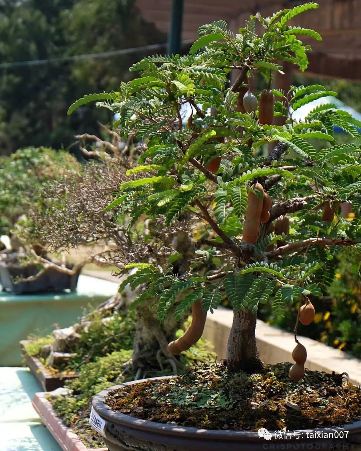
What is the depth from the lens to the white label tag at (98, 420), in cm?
237.1
